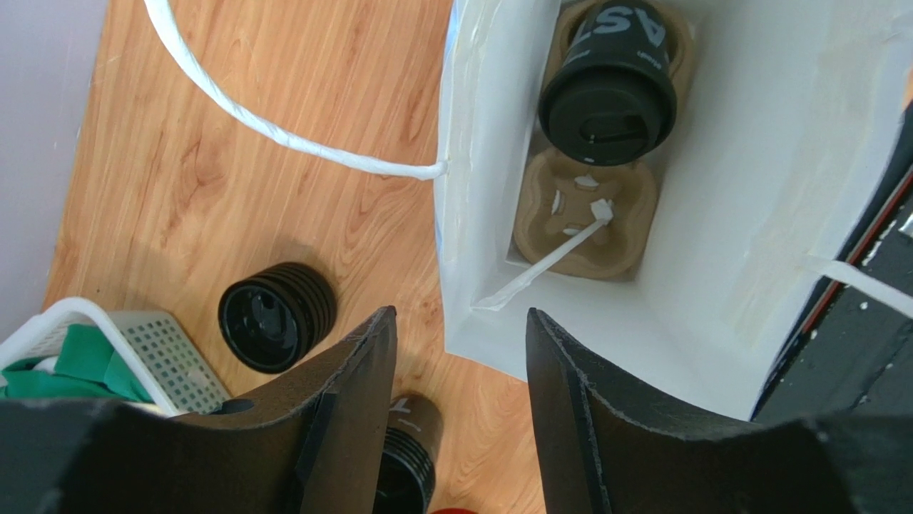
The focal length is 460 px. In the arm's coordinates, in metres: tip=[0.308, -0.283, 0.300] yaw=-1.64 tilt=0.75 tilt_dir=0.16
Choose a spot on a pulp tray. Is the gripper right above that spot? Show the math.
Pulp tray: pixel (583, 219)
Going straight down, the gripper lands at: (524, 241)
Offset right in the image ≈ 0.049 m
Offset up in the image ≈ 0.017 m
Image right, in the arm's axes = (cos(yaw), sin(yaw)) = (cos(-1.64), sin(-1.64)) = (-0.069, -0.998)
Image up, in the arm's axes = (-sin(yaw), cos(yaw)) = (0.998, -0.069)
Move = offset right × image right + offset up × image up = 0.049 × (-0.069, -0.998) + 0.017 × (0.998, -0.069) = (0.014, -0.050) m
Goal = tip + move = (0.308, -0.283) + (0.014, -0.050) = (0.322, -0.333) m
Distance to move = √(0.014² + (-0.050)²) = 0.052 m
Lined up (within 0.02 m)? 0.052 ≥ 0.02, so no
